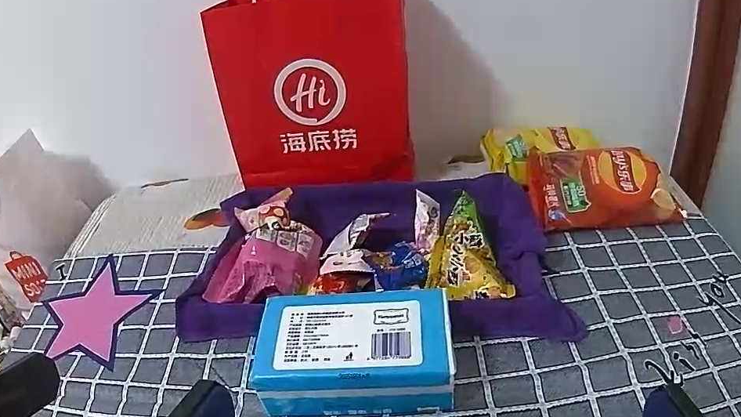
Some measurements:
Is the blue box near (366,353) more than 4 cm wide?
yes
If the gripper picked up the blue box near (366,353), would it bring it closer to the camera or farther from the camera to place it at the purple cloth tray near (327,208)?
farther
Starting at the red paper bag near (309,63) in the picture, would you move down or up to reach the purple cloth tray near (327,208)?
down
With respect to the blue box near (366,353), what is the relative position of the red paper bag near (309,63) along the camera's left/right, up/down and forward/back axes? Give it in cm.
left by 9.0 cm; up by 28.5 cm; forward by 14.3 cm
